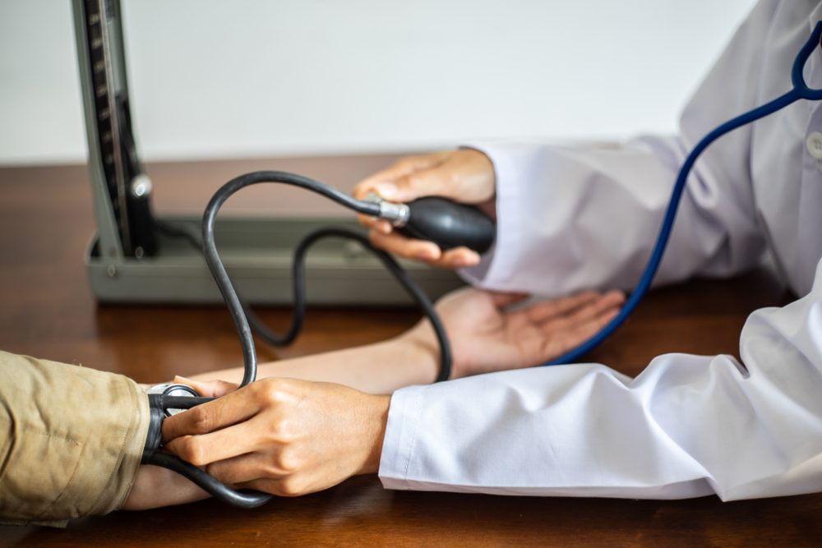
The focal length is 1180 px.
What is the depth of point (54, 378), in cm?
71.9
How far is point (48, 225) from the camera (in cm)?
116.8
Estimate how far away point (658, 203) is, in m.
0.99
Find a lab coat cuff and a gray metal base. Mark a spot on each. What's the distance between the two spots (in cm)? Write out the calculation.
Lab coat cuff: at (505, 220), depth ≈ 97.1 cm
Gray metal base: at (260, 266), depth ≈ 99.1 cm
Gap in the image plane ≈ 20.8 cm
Depth gap = 99.1 - 97.1 = 2.0 cm
Distance = √(gap in the image plane² + depth gap²) = √(20.8² + 2.0²) = 20.9 cm
